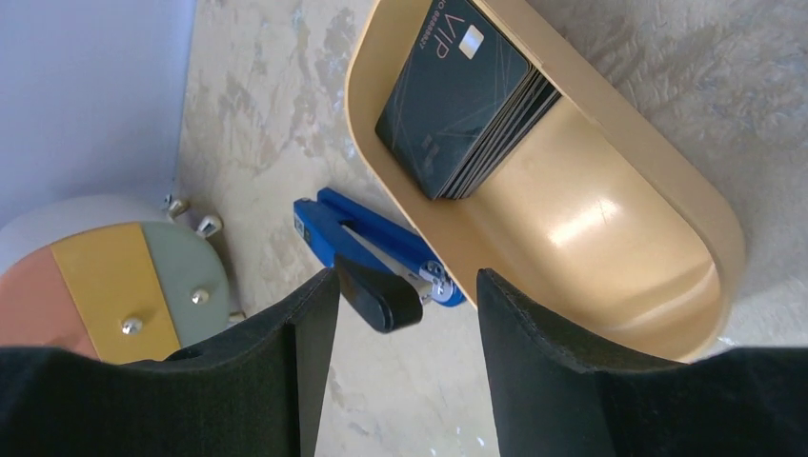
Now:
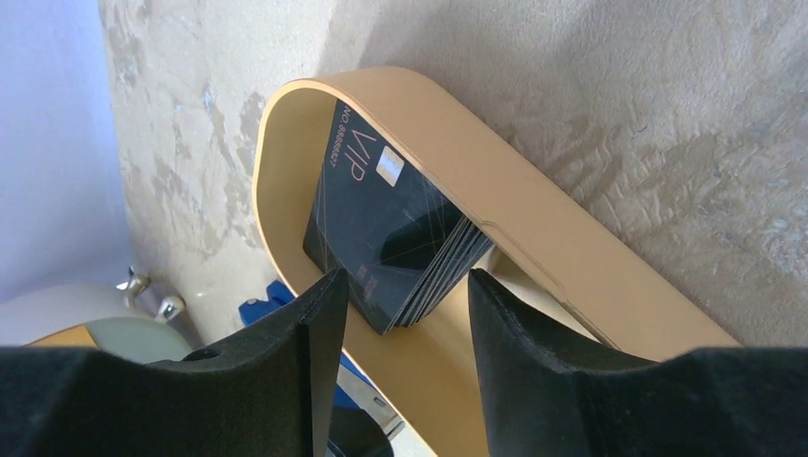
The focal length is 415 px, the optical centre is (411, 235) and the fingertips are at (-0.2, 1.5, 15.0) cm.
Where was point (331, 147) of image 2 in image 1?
[422, 32]
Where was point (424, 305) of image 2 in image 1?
[475, 173]
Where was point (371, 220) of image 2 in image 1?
[445, 93]
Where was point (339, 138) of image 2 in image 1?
[432, 22]
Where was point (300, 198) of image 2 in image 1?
[380, 89]
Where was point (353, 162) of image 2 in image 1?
[441, 42]
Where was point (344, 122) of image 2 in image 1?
[440, 8]
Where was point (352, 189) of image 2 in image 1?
[434, 67]
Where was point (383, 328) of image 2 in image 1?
[433, 194]
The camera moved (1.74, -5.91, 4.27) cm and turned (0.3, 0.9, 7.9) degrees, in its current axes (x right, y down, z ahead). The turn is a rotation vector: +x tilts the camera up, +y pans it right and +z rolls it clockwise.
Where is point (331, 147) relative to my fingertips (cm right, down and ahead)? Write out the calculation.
Same point in image 1: (422, 32)
Lens distortion: small
With the camera's turn undone = (422, 32) rotated by (-0.3, -0.9, -7.9) degrees = (388, 35)
Shift in y = 35 - 147 = -112 px
Pixels from centre = 35 - 235 = -200 px
Depth = (focal length * move down - pixels from centre * move ahead) / shift = (415 * (-5.91) - (-200) * 4.27) / (-112) = (-2452.65 - (-854)) / (-112) = -1598.65 / (-112) = 14.3 cm
Right of the camera = (x - centre x) * depth / focal length = (331 - 411) * 14.3 / 415 = -2.8 cm
Down from the camera = (y - centre y) * depth / focal length = (147 - 235) * 14.3 / 415 = -3.0 cm
Offset = (right, down, depth) - fingertips = (-2.8, -3.0, 14.3) - (-0.2, 1.5, 15.0) = (-2.6, -4.5, -0.7) cm
Would the fingertips close on that exact spot? no
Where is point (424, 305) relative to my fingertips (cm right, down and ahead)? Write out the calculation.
Same point in image 1: (475, 173)
Lens distortion: small
With the camera's turn undone = (475, 173) rotated by (-0.3, -0.9, -7.9) degrees = (459, 168)
Shift in y = 168 - 305 = -137 px
Pixels from centre = 168 - 235 = -67 px
Depth = (focal length * move down - pixels from centre * move ahead) / shift = (415 * (-5.91) - (-67) * 4.27) / (-137) = (-2452.65 - (-286.09)) / (-137) = -2166.56 / (-137) = 15.8 cm
Right of the camera = (x - centre x) * depth / focal length = (424 - 411) * 15.8 / 415 = 0.5 cm
Down from the camera = (y - centre y) * depth / focal length = (305 - 235) * 15.8 / 415 = 2.7 cm
Offset = (right, down, depth) - fingertips = (0.5, 2.7, 15.8) - (-0.2, 1.5, 15.0) = (0.7, 1.2, 0.8) cm
Would the fingertips close on that exact spot? maybe
